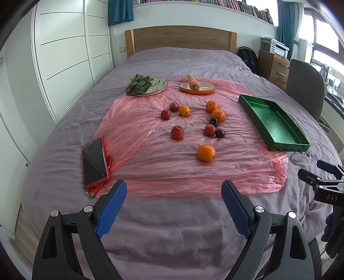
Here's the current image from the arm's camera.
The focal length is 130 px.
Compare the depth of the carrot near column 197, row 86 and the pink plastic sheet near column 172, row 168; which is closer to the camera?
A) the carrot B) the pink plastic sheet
B)
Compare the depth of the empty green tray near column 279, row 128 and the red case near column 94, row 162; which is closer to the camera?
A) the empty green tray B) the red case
B)
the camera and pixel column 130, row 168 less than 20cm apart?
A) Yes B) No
B)
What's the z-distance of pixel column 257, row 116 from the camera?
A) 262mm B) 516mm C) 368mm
C)
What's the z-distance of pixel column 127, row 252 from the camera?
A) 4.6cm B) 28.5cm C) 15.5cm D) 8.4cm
C)
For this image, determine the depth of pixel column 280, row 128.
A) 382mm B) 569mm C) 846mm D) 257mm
A)
